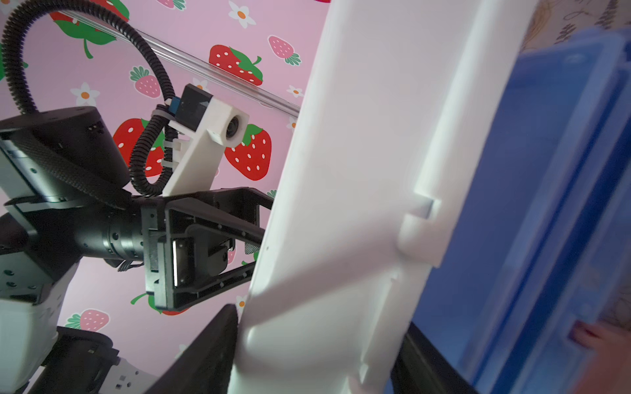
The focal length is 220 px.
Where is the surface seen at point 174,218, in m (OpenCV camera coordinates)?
(-0.084, 0.015, 0.134)

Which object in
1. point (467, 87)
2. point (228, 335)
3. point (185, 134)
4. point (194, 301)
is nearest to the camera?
point (467, 87)

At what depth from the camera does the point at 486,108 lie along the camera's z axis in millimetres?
60

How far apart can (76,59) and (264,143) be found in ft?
1.810

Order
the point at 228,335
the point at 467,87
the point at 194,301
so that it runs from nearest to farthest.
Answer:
the point at 467,87, the point at 228,335, the point at 194,301

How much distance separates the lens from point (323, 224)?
0.069 m

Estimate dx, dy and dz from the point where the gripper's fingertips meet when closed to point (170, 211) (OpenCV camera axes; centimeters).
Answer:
(-8.4, -3.9, 3.9)

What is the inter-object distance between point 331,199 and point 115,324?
90.9 centimetres

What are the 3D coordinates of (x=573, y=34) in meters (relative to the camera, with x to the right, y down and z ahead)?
(0.192, -0.108, 0.162)

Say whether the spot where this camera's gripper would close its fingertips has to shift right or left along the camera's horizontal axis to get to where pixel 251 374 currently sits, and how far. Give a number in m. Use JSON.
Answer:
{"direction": "left", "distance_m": 0.021}

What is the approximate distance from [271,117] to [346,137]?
2.634 feet

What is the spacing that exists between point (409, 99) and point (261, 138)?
0.783 m

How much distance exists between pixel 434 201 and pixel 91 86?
921 mm

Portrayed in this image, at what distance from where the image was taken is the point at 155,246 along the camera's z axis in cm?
13.7

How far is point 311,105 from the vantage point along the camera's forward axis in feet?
0.208

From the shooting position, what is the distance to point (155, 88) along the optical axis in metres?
0.687

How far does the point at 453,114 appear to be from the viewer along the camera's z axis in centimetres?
6.2

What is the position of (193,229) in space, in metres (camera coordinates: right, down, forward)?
(-0.076, 0.023, 0.140)

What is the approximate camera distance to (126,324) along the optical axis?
0.664 meters

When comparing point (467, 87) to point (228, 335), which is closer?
point (467, 87)

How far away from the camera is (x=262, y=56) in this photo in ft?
2.020

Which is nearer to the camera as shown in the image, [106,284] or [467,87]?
[467,87]

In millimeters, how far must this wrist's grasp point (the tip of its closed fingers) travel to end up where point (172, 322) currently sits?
829

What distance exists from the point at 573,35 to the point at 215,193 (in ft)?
0.944

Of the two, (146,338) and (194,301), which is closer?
(194,301)

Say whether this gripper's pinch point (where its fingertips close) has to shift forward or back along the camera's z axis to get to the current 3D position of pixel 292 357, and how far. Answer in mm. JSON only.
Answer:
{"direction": "back", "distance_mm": 17}

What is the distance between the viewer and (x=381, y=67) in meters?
0.061
